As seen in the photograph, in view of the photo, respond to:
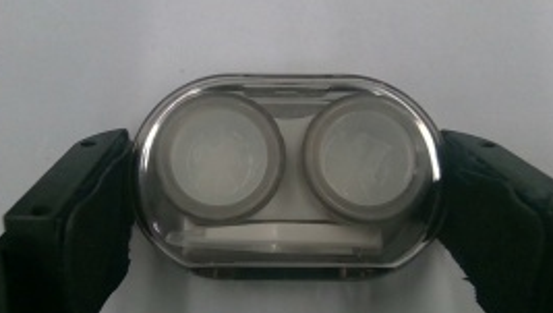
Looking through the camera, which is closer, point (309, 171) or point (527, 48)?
point (309, 171)

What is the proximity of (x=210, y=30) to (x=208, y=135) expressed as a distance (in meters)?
0.04

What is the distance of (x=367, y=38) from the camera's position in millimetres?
114

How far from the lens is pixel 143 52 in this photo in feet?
0.36

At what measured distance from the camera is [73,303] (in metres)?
0.06

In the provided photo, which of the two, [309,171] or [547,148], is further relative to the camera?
[547,148]

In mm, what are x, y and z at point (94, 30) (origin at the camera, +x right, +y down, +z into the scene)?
(-46, -32, 109)

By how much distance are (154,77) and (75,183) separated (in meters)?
0.05

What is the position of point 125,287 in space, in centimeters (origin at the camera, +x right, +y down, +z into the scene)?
(-3.6, 3.1, 10.5)

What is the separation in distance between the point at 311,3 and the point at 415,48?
0.03m

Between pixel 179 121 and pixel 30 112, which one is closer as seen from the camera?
pixel 179 121

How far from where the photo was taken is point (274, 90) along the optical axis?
0.09m

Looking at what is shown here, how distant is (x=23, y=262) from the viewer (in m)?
0.06

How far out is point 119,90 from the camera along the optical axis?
0.355 ft

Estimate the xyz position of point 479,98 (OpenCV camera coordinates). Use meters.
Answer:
(0.050, -0.015, 0.114)

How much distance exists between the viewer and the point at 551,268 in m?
0.07

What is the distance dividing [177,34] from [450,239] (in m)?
0.08

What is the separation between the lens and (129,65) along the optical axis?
0.11 m

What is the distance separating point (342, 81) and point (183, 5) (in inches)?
1.98

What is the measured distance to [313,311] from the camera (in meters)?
0.11

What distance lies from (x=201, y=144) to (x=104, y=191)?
0.02 meters
